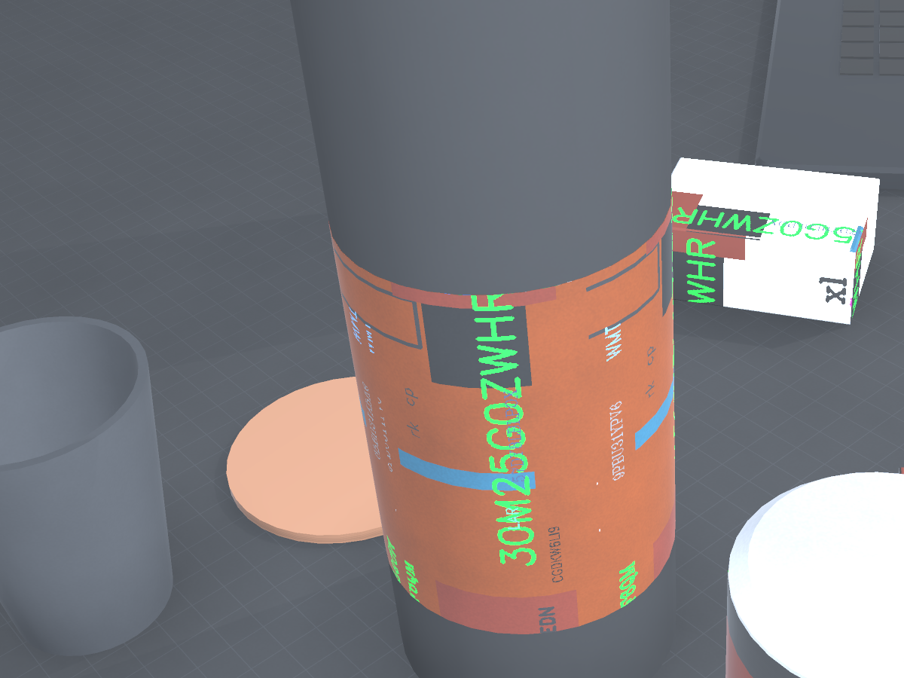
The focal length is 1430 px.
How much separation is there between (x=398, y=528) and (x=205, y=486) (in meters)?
0.146

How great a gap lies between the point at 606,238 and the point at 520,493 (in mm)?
75

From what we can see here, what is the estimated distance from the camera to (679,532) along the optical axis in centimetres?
48.2

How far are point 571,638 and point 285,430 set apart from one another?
17.6cm

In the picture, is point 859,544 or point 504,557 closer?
point 859,544

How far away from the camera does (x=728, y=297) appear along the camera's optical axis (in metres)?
0.579

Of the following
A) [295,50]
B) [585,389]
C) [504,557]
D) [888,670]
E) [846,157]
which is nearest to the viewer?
[888,670]

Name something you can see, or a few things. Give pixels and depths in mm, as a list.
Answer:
- cup (81,492): 418 mm

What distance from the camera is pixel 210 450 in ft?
1.777

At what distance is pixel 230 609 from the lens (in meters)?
0.473

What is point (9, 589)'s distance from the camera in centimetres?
44.3

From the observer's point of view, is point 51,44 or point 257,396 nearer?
point 257,396

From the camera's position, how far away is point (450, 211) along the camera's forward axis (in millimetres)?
320

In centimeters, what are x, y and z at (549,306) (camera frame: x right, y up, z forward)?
(2.3, 0.8, 33.5)

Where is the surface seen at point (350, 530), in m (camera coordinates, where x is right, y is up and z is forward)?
(-0.035, -0.066, 0.492)

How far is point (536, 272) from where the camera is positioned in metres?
0.329

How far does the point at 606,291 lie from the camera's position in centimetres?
34.0

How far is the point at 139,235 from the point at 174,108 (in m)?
0.133
